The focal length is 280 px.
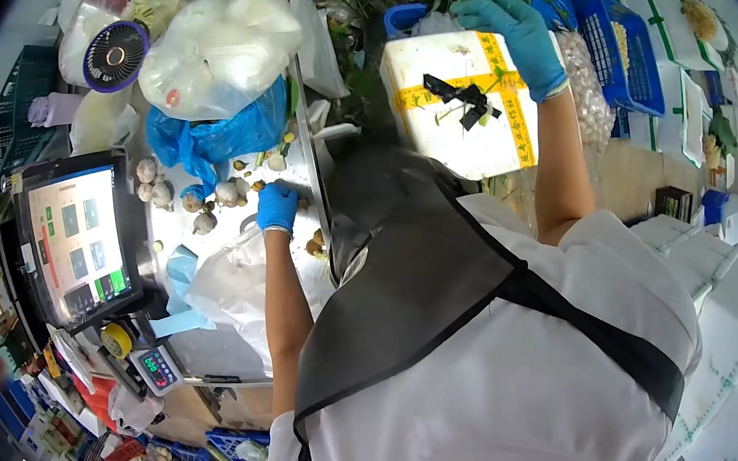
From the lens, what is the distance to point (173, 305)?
2.135 feet

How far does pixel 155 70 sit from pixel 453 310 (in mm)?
583

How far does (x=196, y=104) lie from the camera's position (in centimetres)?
40.8

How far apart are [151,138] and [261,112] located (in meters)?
0.296

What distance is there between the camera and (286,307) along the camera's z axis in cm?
42.9

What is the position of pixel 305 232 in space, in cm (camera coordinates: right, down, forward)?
(-14.6, 0.3, 63.9)

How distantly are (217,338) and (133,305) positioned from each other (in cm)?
29.2

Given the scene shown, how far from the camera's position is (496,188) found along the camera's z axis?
4.815ft

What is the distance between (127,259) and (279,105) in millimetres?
585

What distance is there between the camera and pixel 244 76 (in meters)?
0.374

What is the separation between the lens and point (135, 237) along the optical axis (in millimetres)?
581

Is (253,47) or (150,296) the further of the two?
(150,296)

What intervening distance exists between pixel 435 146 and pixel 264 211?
475mm

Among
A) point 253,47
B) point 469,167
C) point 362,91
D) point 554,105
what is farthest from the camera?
point 362,91

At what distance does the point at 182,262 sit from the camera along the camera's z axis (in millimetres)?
636

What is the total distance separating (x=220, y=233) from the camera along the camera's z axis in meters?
0.632

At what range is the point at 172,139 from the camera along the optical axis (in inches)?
19.11

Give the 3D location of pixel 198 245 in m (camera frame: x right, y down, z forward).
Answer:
(-0.450, 0.036, 0.649)

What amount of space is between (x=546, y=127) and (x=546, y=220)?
0.137 meters

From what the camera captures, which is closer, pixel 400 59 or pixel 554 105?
pixel 554 105

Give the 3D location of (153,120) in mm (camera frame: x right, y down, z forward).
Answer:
(-481, -250, 459)

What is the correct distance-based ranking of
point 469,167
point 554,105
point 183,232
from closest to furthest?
point 554,105
point 183,232
point 469,167
